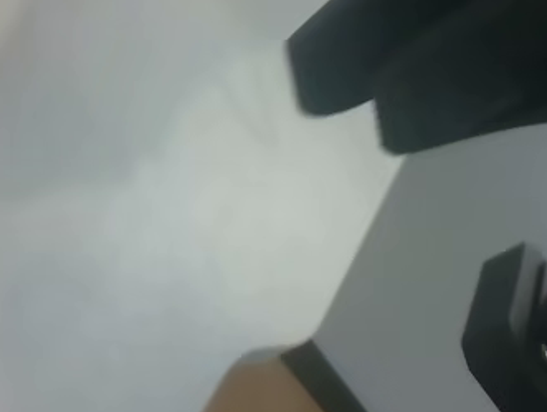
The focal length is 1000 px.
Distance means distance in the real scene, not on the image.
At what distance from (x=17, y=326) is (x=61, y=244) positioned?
0.035 m

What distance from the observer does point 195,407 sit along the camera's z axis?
0.326 metres

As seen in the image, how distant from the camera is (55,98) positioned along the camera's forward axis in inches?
13.01

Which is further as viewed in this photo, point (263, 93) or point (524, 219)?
point (524, 219)

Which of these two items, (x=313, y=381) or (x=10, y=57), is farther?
(x=313, y=381)

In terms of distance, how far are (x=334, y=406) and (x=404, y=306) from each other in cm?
25.6

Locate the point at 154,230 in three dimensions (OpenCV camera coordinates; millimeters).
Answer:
(-41, 9, 343)

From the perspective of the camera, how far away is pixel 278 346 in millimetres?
374

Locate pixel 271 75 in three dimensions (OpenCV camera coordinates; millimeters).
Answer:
(-1, -58, 447)

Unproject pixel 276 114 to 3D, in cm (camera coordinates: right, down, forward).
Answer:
(0.1, -4.0, 43.7)

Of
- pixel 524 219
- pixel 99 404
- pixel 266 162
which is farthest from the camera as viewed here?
pixel 524 219

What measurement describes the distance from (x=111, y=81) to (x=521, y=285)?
0.241 metres

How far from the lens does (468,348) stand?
46.6 centimetres

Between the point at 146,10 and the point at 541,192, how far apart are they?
1.135 m

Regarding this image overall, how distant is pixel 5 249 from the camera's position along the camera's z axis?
28.9 centimetres

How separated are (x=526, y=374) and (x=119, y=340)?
21.2cm

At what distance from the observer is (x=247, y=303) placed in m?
0.369

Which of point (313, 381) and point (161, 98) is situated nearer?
point (161, 98)

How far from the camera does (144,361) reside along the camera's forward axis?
315 mm

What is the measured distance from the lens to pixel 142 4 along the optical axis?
390 mm

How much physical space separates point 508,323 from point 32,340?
0.252m

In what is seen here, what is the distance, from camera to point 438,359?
5.454 feet

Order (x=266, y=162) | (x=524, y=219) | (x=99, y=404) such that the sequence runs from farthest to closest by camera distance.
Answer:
(x=524, y=219)
(x=266, y=162)
(x=99, y=404)
